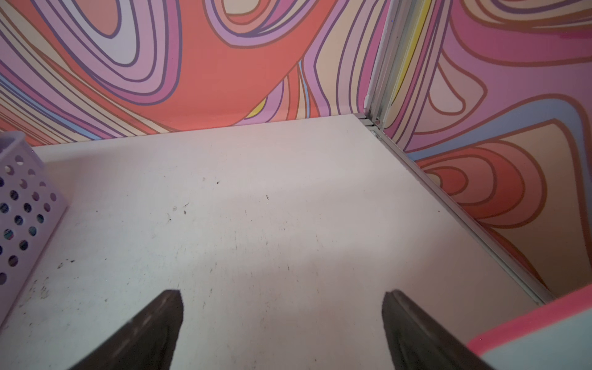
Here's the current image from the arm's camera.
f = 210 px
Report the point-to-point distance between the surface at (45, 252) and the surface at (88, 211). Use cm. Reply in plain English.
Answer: They're about 5.0 centimetres apart.
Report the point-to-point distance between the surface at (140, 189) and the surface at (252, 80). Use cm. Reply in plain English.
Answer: They're about 24.6 centimetres apart.
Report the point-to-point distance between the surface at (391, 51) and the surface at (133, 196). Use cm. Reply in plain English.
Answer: They're about 46.4 centimetres apart.
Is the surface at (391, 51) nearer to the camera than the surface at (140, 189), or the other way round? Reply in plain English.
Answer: The surface at (140, 189).
